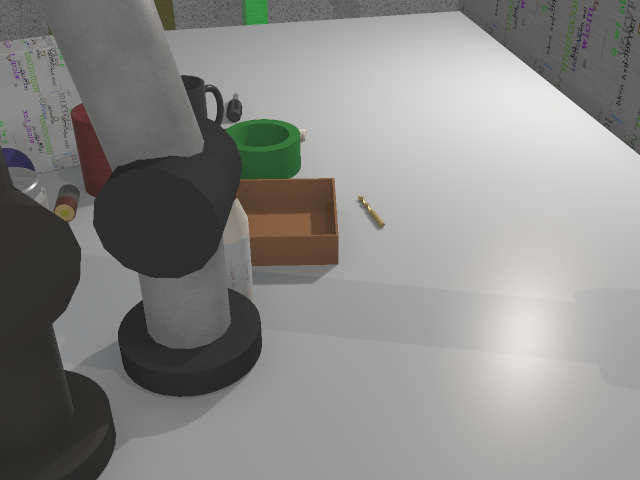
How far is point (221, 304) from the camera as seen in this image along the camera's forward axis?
2.218 feet

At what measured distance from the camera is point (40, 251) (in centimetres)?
49.1

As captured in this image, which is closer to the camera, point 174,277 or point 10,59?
point 174,277

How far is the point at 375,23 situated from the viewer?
1617 millimetres

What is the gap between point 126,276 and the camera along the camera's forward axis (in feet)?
2.73

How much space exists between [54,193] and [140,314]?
0.35m

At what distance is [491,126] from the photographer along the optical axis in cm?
116.1

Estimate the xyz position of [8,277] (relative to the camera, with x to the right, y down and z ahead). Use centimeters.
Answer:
(-19.6, 2.4, 48.1)

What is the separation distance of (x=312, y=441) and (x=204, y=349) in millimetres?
127

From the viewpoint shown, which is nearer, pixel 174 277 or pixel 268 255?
pixel 174 277

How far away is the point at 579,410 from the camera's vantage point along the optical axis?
65.6 cm

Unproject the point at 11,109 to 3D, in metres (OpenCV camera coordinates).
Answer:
(-0.398, -0.168, 0.985)

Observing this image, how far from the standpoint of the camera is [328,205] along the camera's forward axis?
95.5 cm

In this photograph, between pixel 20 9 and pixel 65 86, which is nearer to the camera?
pixel 65 86

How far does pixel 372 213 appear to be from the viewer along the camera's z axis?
0.93m

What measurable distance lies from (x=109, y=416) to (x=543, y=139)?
767mm

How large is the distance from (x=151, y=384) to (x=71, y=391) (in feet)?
0.23
